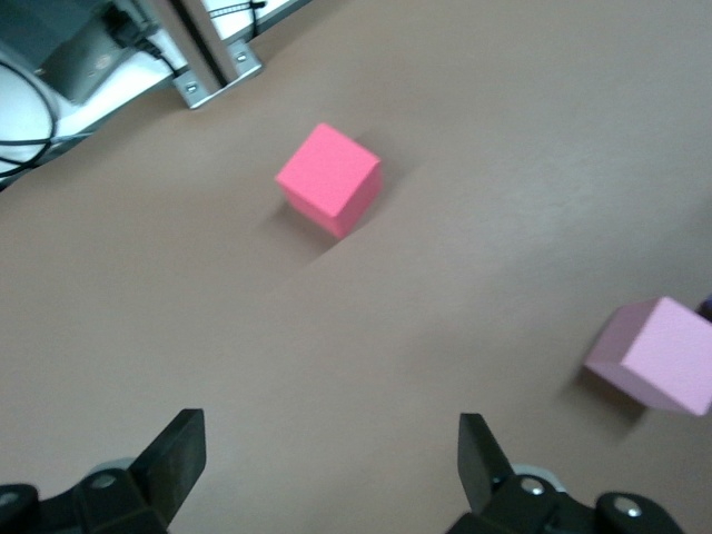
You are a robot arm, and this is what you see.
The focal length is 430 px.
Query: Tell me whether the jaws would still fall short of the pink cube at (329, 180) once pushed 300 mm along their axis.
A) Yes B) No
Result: B
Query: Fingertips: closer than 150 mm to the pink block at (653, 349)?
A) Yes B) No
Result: B
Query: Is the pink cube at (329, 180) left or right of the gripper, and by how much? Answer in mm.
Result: Left by 13 mm.
